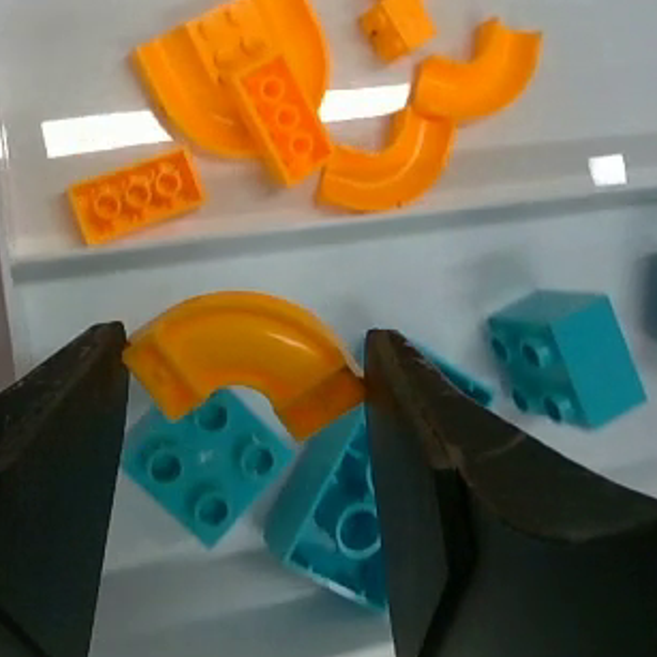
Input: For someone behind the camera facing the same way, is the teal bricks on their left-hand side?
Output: yes
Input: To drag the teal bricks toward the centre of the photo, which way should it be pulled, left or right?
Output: right
